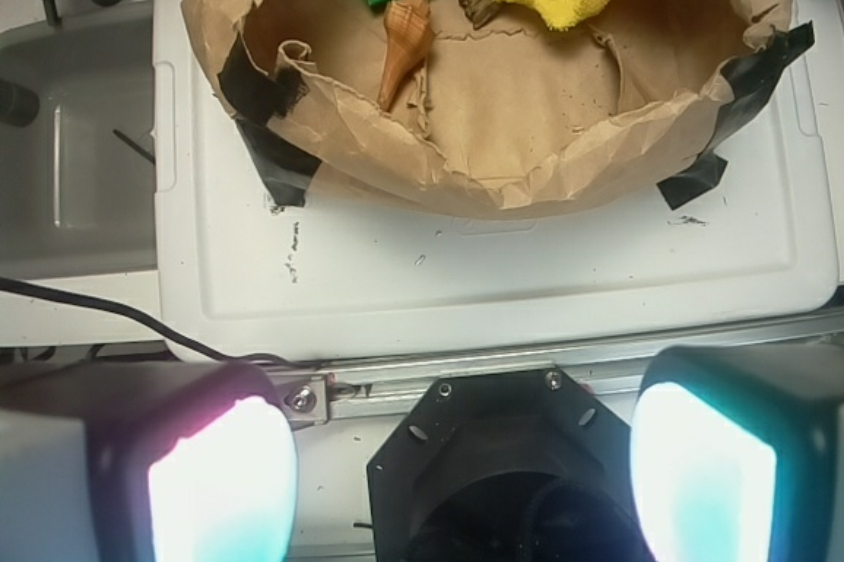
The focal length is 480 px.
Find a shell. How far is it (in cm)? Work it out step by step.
Position in the image: (405, 44)
Endpoints: (388, 47), (431, 50)
Apparent size = √((431 - 388)² + (50 - 47)²) = 43 px
True size ≈ 2.5 cm
Distance from the camera = focal length × true size / apparent size = 480 × 2.5 / 43 = 27.9 cm
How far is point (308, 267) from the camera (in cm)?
28.6
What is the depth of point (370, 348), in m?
0.280
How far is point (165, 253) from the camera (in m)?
0.288
